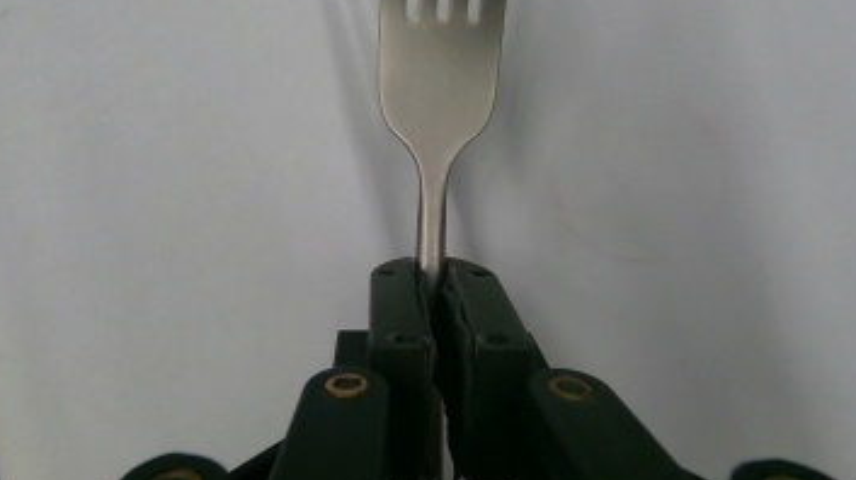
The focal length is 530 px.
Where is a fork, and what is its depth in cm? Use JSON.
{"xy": [437, 52], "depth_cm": 9.2}
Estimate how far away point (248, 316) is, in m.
0.13
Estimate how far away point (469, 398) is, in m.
0.07
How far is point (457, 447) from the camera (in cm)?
7.9
